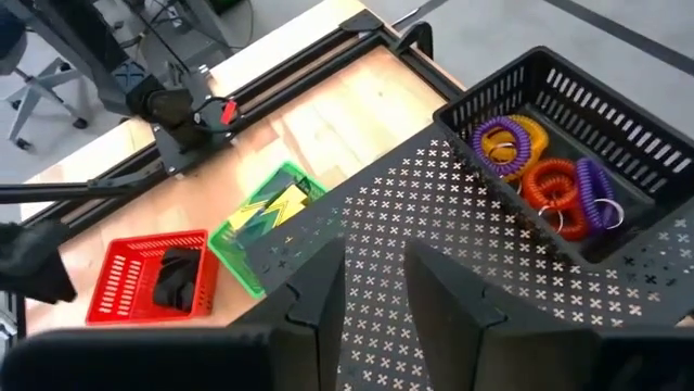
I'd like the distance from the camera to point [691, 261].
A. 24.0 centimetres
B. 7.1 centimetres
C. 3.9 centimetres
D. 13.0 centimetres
A
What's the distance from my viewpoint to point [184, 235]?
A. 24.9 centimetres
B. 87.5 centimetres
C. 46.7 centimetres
C
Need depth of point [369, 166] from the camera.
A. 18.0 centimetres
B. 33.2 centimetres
B
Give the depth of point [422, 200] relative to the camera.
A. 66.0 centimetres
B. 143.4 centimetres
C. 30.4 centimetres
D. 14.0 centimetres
C
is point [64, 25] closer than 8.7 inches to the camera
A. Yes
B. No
B
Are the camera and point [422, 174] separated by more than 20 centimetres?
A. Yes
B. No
A
